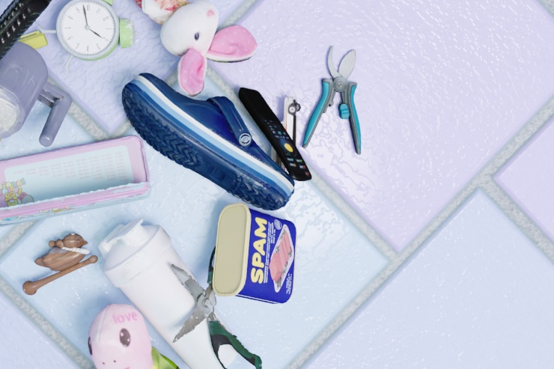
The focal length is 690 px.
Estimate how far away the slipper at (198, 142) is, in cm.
88.0
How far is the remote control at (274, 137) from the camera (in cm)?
87.6
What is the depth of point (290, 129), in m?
0.895
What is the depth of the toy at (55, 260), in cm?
89.7
